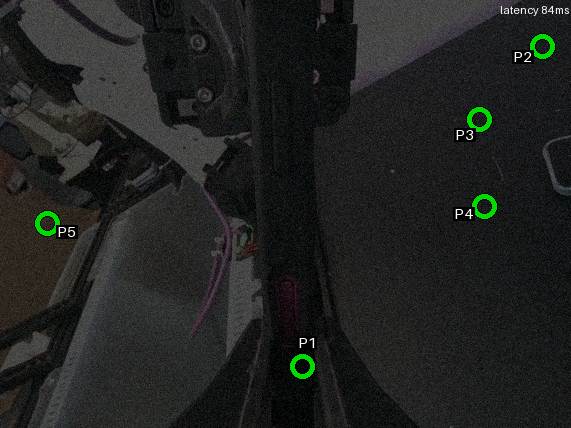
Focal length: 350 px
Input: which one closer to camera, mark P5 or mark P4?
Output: mark P4
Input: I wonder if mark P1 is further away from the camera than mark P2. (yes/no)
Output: no
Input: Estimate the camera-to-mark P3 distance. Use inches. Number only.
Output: 18.4
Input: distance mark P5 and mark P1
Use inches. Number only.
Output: 131.8
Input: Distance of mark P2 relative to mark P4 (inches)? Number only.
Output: 11.3
